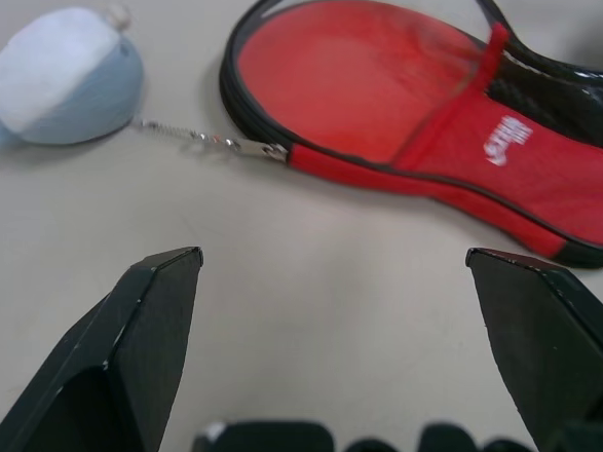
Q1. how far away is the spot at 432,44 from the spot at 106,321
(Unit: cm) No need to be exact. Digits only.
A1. 29

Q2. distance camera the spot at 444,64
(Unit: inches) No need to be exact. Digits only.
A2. 11

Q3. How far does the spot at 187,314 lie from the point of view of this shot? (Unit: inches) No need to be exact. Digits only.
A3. 4

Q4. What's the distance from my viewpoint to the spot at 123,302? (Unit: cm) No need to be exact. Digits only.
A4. 7

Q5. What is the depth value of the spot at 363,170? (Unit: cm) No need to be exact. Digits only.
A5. 21

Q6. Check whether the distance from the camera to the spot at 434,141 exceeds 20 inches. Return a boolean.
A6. False

